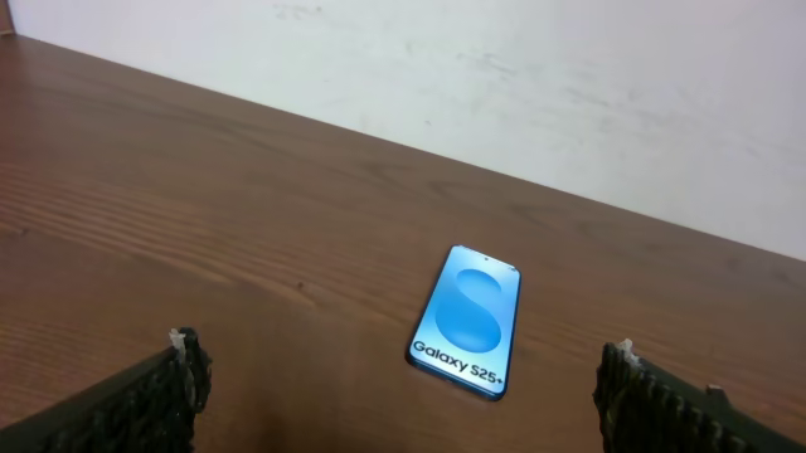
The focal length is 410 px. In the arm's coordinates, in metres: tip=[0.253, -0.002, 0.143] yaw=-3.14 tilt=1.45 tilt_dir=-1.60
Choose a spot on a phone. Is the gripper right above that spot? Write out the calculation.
Phone: pixel (460, 345)
Spot straight below the gripper: below the picture
Gap right in the picture ≈ 0.082 m
Gap up in the picture ≈ 0.147 m
Picture right, in the arm's axes = (cos(yaw), sin(yaw)) = (cos(-3.14), sin(-3.14)) = (-1.000, -0.002)
Picture up, in the arm's axes = (-sin(yaw), cos(yaw)) = (0.002, -1.000)
Move = gap right × picture right + gap up × picture up = 0.082 × (-1.000, -0.002) + 0.147 × (0.002, -1.000) = (-0.082, -0.147) m
Target = tip + move = (0.253, -0.002) + (-0.082, -0.147) = (0.171, -0.149) m
Length of the move = √((-0.082)² + (-0.147)²) = 0.168 m
Lined up (within 0.02 m)? 0.168 ≥ 0.02, so no
